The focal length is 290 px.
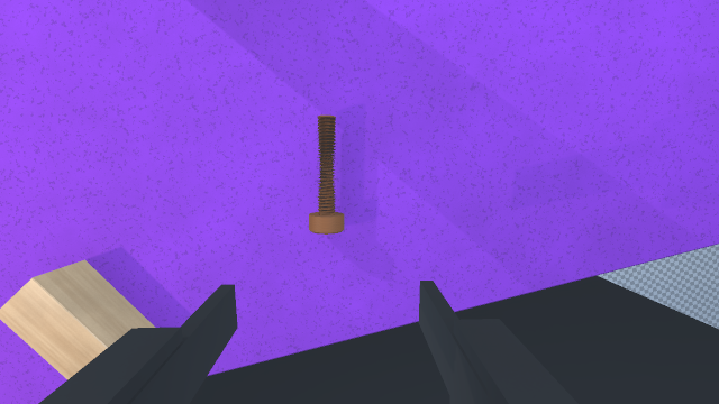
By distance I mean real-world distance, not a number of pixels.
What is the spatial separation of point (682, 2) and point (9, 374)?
2.317ft

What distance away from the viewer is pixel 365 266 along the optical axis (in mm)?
277

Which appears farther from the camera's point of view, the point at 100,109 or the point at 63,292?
the point at 100,109

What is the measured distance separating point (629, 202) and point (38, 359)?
1.905 feet

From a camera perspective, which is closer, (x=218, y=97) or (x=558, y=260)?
(x=218, y=97)

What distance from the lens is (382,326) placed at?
28.4cm

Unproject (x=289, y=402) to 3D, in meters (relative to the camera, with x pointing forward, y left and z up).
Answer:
(0.721, 0.172, -0.492)

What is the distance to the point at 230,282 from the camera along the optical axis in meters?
0.277

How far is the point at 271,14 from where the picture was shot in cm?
25.1

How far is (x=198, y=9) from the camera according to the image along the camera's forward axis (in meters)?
0.250

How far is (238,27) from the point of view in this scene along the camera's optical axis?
0.826ft

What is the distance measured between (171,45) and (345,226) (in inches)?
8.56

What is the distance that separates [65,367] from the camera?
23.5 centimetres

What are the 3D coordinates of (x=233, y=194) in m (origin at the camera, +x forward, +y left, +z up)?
(0.268, 0.115, 0.007)

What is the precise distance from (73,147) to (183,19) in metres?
0.150

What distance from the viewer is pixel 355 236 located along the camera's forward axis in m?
0.274

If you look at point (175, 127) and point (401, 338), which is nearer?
point (175, 127)
